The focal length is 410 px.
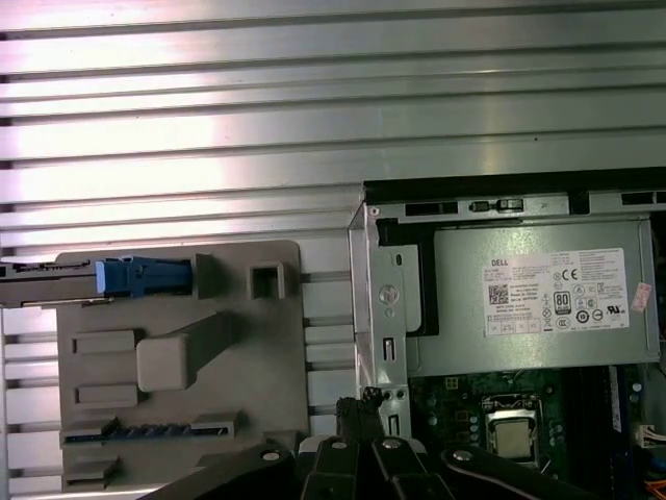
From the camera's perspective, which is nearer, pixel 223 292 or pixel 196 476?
pixel 196 476

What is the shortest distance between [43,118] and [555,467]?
1.821ft

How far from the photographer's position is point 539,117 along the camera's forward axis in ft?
1.245

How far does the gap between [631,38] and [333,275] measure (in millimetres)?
355

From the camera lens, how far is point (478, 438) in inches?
13.73

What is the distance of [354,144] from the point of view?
37.7 centimetres

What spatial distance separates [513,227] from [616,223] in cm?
5.6

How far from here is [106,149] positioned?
376 millimetres

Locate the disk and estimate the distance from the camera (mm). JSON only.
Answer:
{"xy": [136, 275], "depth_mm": 241}

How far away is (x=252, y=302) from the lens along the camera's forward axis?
0.366 m

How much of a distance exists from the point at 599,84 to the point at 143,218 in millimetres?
440

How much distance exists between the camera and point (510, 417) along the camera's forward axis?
1.147 ft

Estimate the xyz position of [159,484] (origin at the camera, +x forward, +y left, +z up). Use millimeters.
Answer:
(357, 150, -201)

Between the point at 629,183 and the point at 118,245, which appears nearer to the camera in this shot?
the point at 629,183

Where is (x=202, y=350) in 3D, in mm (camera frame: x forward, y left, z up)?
(266, 83, -61)

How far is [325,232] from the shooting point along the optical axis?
14.74 inches

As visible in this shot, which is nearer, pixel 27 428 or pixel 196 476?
pixel 196 476

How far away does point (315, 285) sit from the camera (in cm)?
37.2
